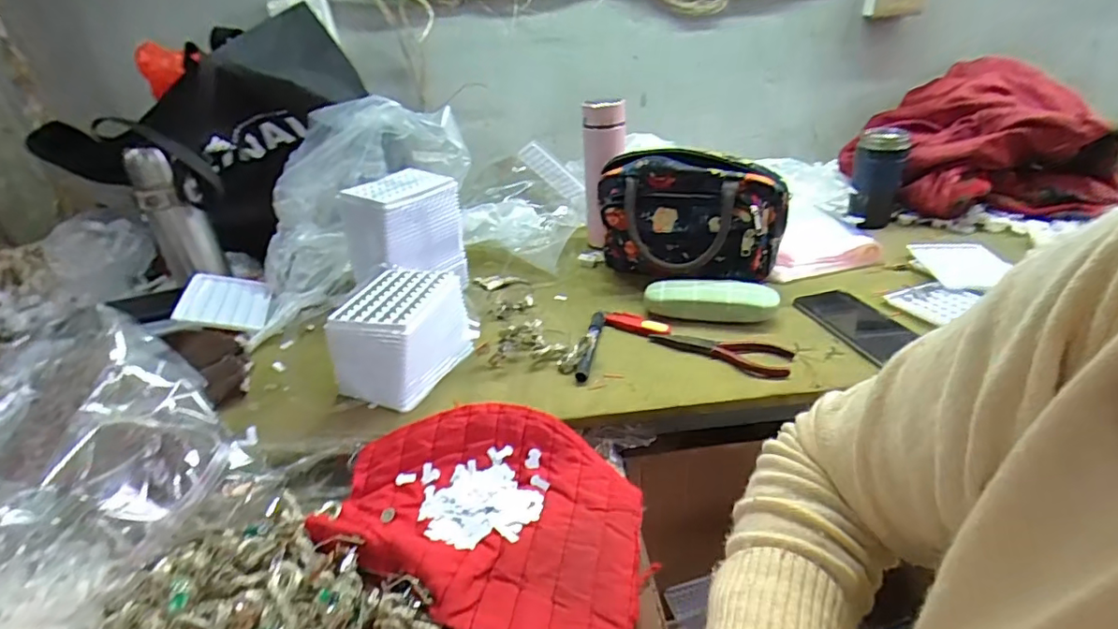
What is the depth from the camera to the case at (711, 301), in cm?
67.6
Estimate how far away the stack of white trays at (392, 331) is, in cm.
60.0
